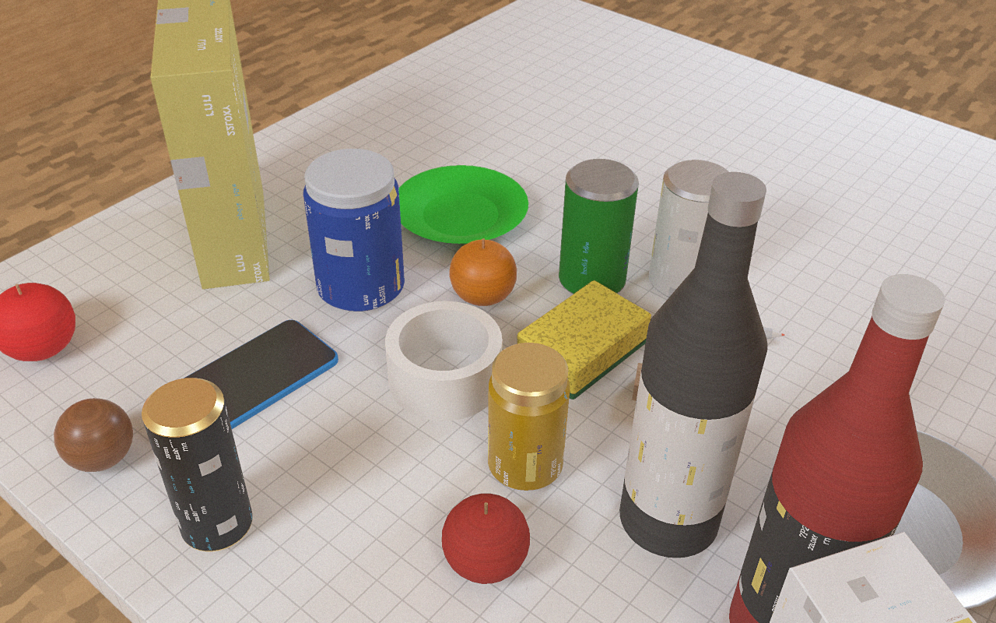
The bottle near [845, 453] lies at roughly 0.518 m from the camera.
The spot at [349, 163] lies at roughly 0.863 m from the camera.
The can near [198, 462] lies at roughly 0.644 m from the camera.
